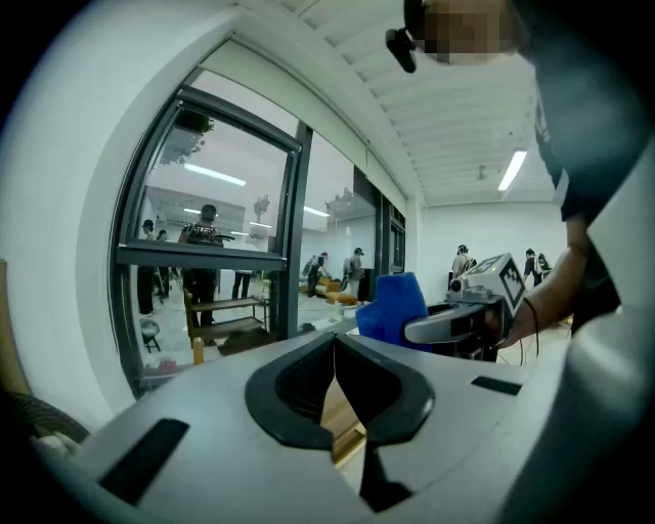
how far away is point <421, 129> from the camera in this shot
In metres, please. Roughly is fine. Answer: 1.5 m
What is the distance between the camera and point <454, 154>? In metres, please. Roughly is fine. Answer: 1.8 m
How much is the distance from point <380, 121> to the blue cloth seen at <395, 305>? In metres, please. Roughly is fine. Answer: 2.2 m
Checking: how far is point <237, 320> from my camera right now? In metres, please. Roughly is fine. Answer: 0.9 m
does the camera sit more than 0.2 m from the blue cloth seen at <395, 305> Answer: no
What's the camera's distance to point <335, 147>? In metres, please. Roughly is fine. Answer: 1.2 m
Is point <339, 178> in excess of 0.6 m from the lens? Answer: yes
Compute the depth of point <380, 121> in camera coordinates. In metres, please. Roughly is fine. Answer: 1.4 m
